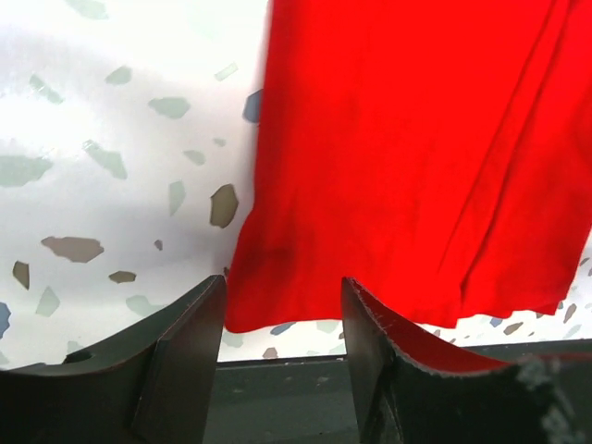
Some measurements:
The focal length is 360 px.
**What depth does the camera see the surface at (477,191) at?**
20.2 centimetres.

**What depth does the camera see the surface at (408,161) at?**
18.0 centimetres.

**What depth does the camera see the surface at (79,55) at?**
11.8 centimetres.

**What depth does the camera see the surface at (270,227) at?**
16.7 centimetres.

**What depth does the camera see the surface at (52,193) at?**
13.3 centimetres.

